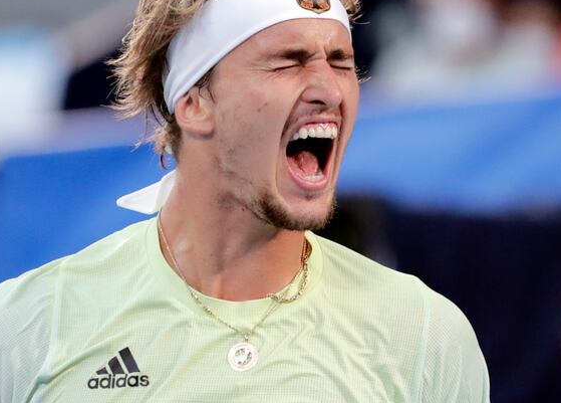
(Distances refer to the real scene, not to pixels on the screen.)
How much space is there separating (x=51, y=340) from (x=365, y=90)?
8.38m

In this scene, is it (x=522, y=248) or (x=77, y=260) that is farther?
(x=522, y=248)

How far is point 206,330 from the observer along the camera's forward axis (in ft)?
19.6

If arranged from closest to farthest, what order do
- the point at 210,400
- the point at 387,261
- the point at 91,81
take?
the point at 210,400 < the point at 387,261 < the point at 91,81

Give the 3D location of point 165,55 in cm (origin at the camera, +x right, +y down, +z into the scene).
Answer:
(-26, -33, 651)

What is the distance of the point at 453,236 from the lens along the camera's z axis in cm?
886

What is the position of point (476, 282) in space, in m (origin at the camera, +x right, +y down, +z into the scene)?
(0.61, 0.25, 8.91)

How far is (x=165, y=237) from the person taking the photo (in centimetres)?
635

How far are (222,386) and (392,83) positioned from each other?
11132mm

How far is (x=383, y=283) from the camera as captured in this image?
6130 millimetres

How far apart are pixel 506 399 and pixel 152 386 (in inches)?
128

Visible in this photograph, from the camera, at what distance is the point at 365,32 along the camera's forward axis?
17070 mm

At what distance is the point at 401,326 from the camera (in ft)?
19.6

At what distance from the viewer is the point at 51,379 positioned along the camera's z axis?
19.4 ft

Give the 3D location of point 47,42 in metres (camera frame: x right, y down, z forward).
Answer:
(-1.71, -1.17, 20.98)

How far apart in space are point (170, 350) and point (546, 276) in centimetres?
312

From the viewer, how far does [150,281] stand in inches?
241

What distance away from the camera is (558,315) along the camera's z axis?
28.9ft

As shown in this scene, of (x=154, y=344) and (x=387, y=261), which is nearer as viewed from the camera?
(x=154, y=344)

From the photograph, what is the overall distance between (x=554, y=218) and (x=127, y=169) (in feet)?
5.19

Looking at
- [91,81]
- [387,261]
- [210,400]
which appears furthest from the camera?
[91,81]

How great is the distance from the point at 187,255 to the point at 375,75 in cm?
1084

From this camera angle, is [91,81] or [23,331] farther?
[91,81]
